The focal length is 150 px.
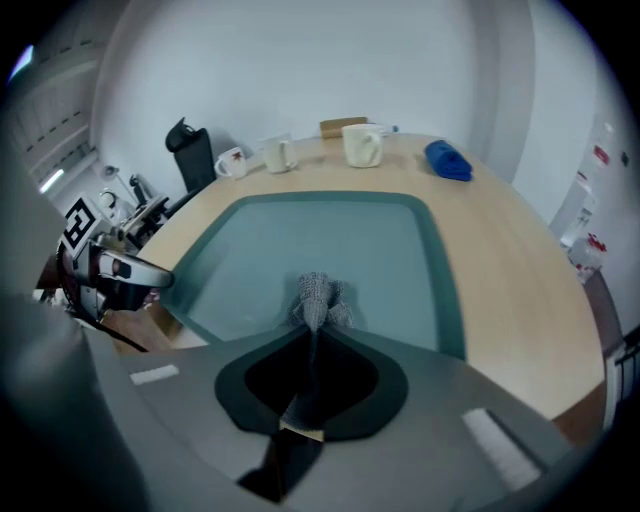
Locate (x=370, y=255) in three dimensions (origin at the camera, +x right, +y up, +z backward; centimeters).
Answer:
(5.4, -0.4, -15.3)

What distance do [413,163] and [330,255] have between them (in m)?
0.343

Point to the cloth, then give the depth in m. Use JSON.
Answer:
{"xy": [318, 298], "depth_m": 0.114}

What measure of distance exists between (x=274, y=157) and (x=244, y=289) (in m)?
0.349

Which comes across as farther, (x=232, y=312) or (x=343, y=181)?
(x=343, y=181)

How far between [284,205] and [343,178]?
137 mm

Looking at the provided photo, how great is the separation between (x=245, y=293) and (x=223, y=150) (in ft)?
4.141

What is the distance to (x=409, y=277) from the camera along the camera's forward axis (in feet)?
0.420

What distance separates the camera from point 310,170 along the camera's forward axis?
1.152 ft

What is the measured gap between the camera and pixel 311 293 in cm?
11.7

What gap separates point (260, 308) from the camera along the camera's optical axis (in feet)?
0.436

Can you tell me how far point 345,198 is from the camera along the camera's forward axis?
0.225 m

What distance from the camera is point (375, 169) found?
30.0cm

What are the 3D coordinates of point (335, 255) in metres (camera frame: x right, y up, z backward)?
(0.018, -0.004, -0.160)

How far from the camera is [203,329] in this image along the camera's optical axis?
0.123 m

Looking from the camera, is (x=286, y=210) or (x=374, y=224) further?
(x=286, y=210)

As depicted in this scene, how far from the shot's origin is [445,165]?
0.228 meters

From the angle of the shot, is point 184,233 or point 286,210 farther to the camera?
point 184,233
